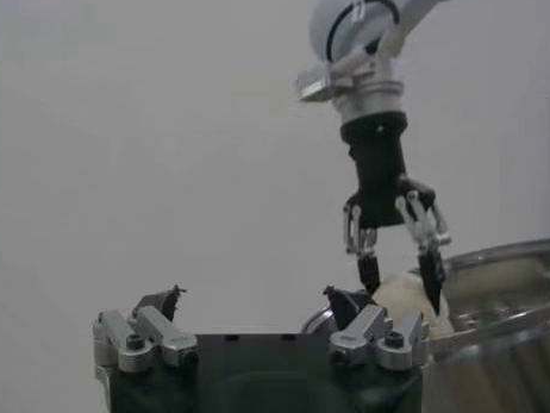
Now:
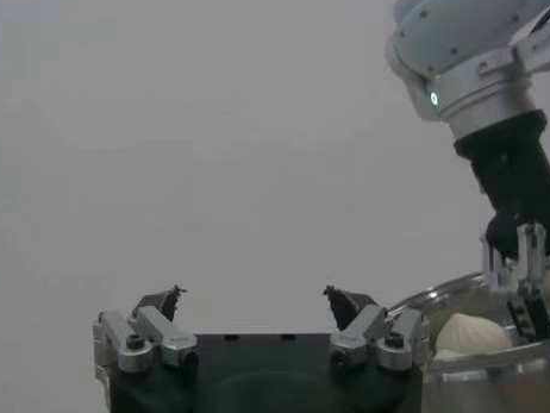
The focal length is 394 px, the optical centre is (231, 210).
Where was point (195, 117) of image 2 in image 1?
[161, 102]
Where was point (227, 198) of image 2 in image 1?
[191, 185]
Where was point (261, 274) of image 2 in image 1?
[222, 263]
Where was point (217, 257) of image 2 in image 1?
[178, 245]
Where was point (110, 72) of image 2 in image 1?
[72, 50]
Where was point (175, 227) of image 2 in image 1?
[136, 214]
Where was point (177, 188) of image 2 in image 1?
[140, 174]
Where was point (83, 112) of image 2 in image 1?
[43, 91]
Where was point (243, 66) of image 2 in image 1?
[211, 52]
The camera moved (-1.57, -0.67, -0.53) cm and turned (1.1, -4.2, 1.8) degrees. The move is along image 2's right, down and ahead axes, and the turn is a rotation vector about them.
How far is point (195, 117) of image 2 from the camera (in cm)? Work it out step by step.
In image 1: (161, 102)
Lens distortion: small
With the camera's turn undone = (161, 102) rotated by (-1.1, 4.2, -1.8) degrees = (188, 113)
Parallax in x = 188 - 195 = -7 px, too small to triangulate
Estimated depth ≈ 76.0 cm
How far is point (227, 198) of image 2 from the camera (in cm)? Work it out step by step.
In image 1: (191, 185)
Lens distortion: small
With the camera's turn undone = (191, 185) rotated by (-1.1, 4.2, -1.8) degrees = (219, 193)
Parallax in x = 219 - 227 = -8 px, too small to triangulate
Estimated depth ≈ 74.1 cm
